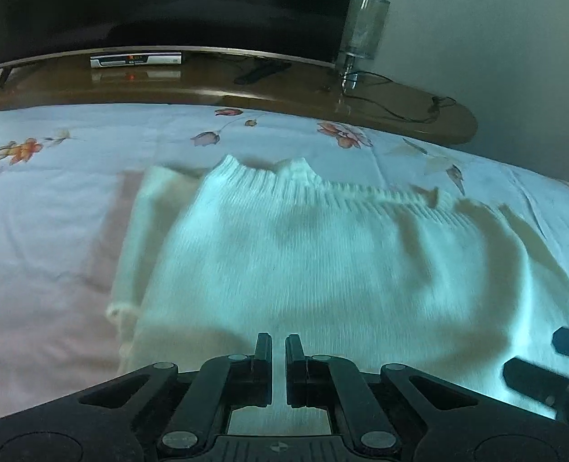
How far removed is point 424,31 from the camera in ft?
2.986

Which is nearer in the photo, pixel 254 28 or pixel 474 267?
pixel 474 267

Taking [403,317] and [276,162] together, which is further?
[276,162]

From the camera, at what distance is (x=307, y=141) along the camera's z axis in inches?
15.29

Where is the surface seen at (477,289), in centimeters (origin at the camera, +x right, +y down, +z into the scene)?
(15.1, 4.3, 23.1)

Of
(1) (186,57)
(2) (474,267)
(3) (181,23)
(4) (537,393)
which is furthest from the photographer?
(1) (186,57)

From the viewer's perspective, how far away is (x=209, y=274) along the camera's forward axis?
198 mm

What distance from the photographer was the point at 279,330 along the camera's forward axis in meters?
0.183

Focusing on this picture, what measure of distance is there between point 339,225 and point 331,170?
109 mm

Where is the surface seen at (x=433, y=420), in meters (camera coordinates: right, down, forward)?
(0.033, 0.040, 0.060)

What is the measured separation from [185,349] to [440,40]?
118.7 cm

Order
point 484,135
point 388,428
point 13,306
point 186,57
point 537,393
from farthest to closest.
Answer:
point 484,135 → point 186,57 → point 13,306 → point 537,393 → point 388,428

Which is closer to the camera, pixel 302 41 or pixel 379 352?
pixel 379 352

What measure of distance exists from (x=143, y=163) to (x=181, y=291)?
179 millimetres

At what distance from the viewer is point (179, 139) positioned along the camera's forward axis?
350 mm

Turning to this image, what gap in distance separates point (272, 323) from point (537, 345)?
0.695 feet

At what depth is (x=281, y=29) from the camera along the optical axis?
734 millimetres

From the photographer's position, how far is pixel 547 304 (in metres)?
0.228

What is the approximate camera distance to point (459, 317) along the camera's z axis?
0.684 feet

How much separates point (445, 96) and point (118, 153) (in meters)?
1.114

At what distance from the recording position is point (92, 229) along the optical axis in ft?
0.764

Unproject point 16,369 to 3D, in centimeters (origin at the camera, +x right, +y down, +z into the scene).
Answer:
(-15.8, 7.7, 14.0)

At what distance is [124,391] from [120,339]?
103 mm
